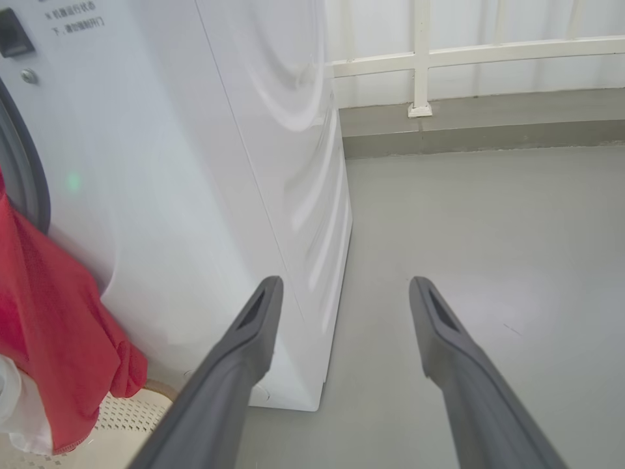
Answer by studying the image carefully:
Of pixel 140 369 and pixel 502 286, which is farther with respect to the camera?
pixel 502 286

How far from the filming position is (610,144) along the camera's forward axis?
78.0 cm

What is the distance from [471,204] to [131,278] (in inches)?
26.58

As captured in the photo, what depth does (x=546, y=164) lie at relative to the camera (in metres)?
0.769

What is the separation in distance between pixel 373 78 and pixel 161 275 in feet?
3.160

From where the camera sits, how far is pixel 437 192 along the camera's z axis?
0.768 metres

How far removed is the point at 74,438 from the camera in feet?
0.950

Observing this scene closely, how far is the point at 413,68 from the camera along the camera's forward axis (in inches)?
35.52

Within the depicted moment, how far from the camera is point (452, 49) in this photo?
87.6 centimetres

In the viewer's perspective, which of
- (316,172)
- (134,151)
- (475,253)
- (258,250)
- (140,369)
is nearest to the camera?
(134,151)

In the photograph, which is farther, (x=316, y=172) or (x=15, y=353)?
(x=316, y=172)

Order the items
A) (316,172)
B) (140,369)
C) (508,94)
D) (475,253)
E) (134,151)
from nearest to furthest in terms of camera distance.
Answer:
(134,151), (140,369), (316,172), (475,253), (508,94)

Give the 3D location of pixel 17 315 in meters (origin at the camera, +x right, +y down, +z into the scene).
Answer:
(-0.239, 0.066, 0.261)

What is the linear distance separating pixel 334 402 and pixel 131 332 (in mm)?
266

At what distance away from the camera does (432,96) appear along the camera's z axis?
1.059 meters

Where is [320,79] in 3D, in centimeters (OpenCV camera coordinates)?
(1.2, -21.7, 46.6)

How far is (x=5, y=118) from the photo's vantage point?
214mm

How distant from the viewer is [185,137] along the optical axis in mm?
181

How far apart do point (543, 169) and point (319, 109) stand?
639 millimetres

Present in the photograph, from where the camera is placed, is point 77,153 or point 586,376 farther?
point 586,376

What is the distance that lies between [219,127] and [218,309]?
149 mm

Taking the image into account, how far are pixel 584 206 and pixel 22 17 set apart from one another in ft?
2.779

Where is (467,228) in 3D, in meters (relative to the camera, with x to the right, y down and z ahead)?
(0.322, -0.012, 0.643)
